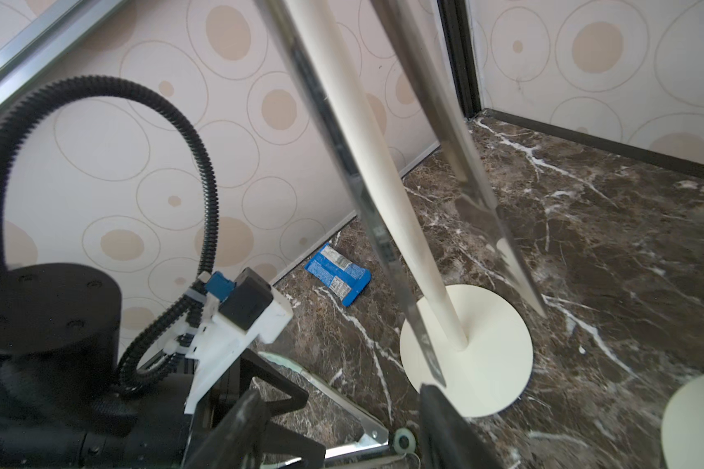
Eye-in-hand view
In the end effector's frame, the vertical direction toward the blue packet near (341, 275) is down.
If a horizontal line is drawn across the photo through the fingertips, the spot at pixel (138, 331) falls above it.
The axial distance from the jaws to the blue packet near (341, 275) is 32.0 cm.
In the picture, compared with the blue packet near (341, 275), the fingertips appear lower.
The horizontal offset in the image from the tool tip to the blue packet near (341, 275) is 0.3 cm left.
